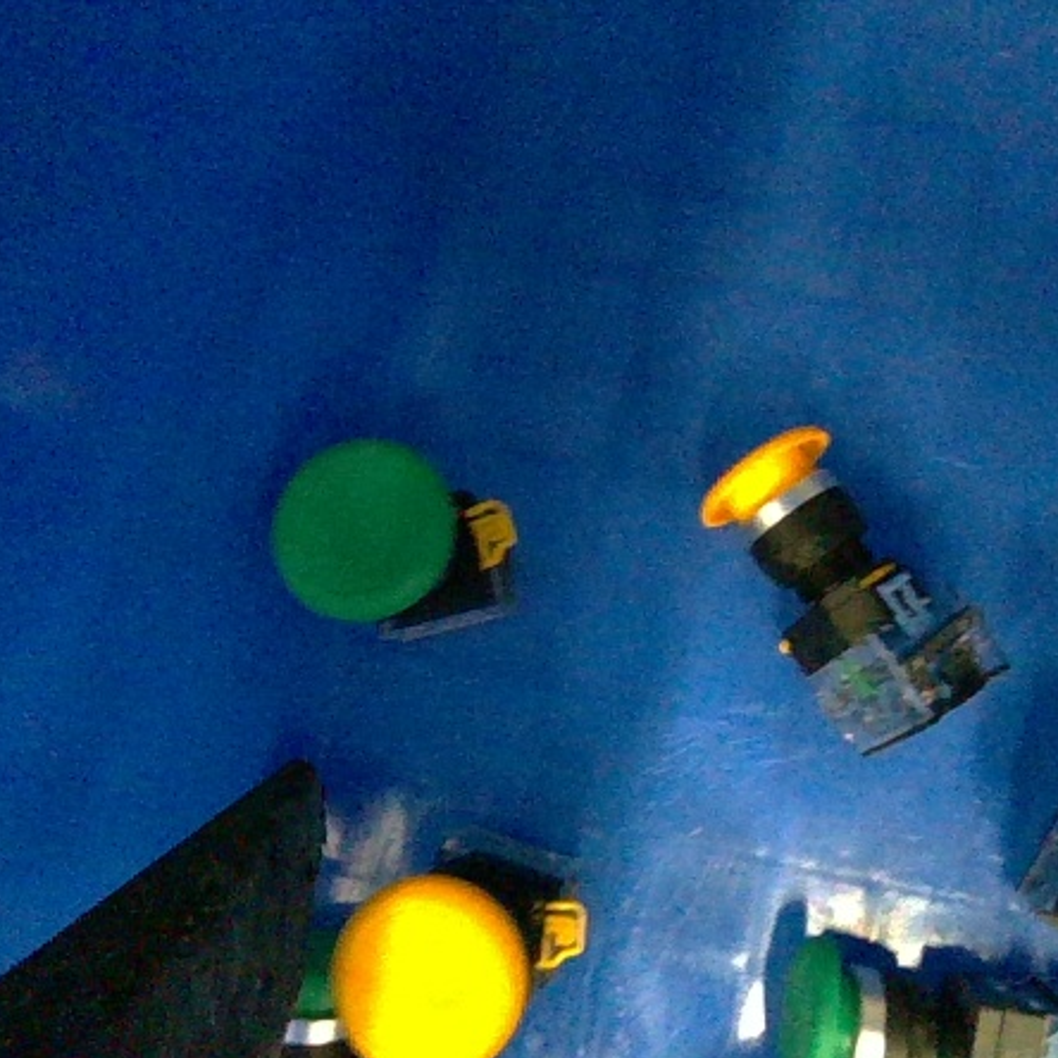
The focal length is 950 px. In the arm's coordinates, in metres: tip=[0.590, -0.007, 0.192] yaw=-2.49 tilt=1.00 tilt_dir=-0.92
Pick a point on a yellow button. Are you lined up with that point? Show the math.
Yellow button: pixel (432, 978)
Spot straight below the gripper: (642, 944)
Offset right in the picture ≈ -0.041 m
Offset up in the picture ≈ -0.013 m
Picture right, in the arm's axes = (cos(yaw), sin(yaw)) = (cos(-2.49), sin(-2.49)) = (-0.795, -0.606)
Picture up, in the arm's axes = (-sin(yaw), cos(yaw)) = (0.606, -0.795)
Move = offset right × picture right + offset up × picture up = -0.041 × (-0.795, -0.606) + (-0.013) × (0.606, -0.795) = (0.025, 0.035) m
New position = tip + move = (0.590, -0.007) + (0.025, 0.035) = (0.615, 0.028) m
Length of the move = √(0.025² + 0.035²) = 0.043 m
Lined up (within 0.02 m)? 0.043 ≥ 0.02, so no
